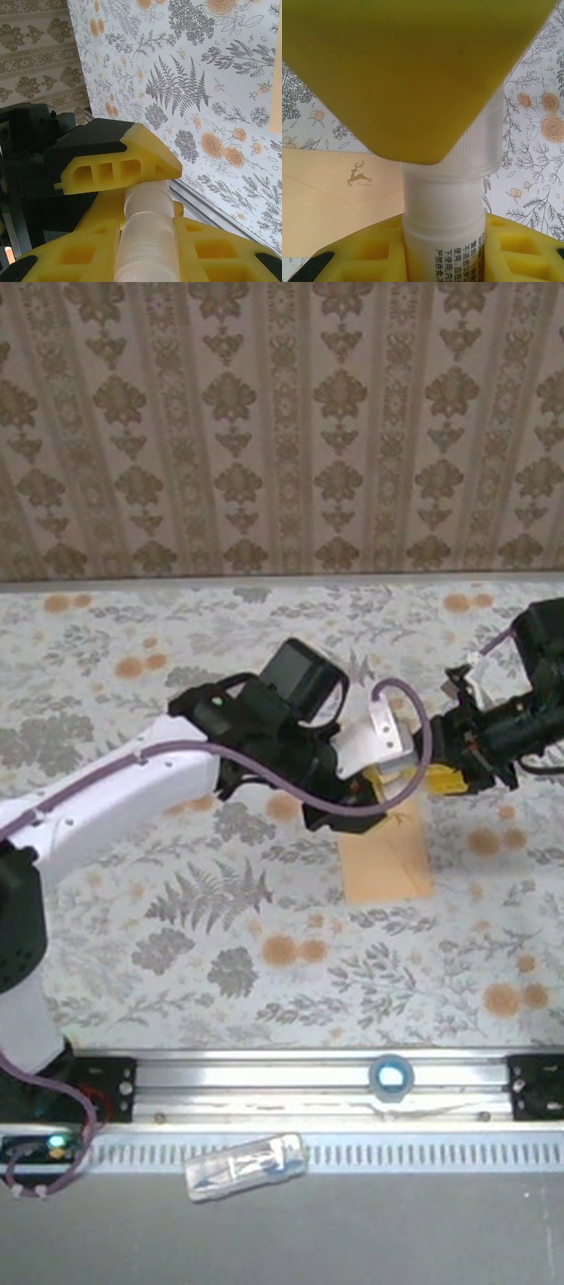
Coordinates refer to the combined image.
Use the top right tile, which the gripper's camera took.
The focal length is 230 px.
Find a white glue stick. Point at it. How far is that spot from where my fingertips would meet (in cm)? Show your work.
Where the fingertips would meet: at (445, 225), depth ≈ 9.4 cm
White glue stick: at (442, 235), depth ≈ 5.9 cm
Forward = object depth - fingertip depth = 5.9 - 9.4 = -3.5 cm
Right of the fingertips ≈ -0.1 cm
Down from the fingertips ≈ -1.0 cm
Straight-line distance = √(forward² + right² + down²) = √((-3.5)² + (-0.1)² + (-1.0)²) = 3.6 cm
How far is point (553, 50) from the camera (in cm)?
35.1
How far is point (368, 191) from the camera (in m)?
0.249
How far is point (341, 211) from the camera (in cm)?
24.0
